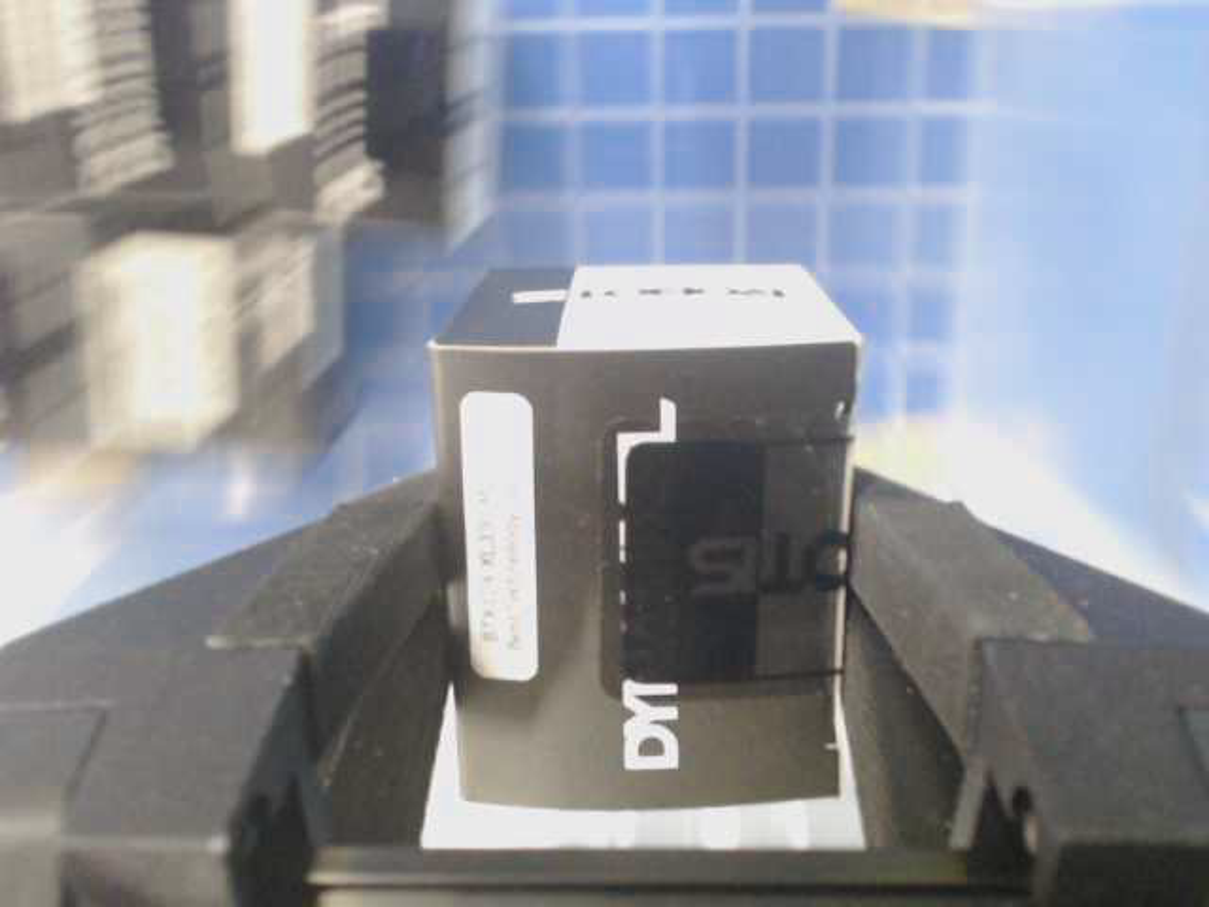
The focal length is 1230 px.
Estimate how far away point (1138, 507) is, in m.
0.245
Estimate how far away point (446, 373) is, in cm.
12.6
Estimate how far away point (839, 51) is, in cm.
34.1
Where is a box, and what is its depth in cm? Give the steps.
Location: (645, 420)
Endpoints: (444, 537), (845, 537)
Apparent span = 845 - 444 = 401 px
Real span ≈ 4.3 cm
Distance = focal length × real span / apparent span = 1230 × 4.3 / 401 = 13.2 cm
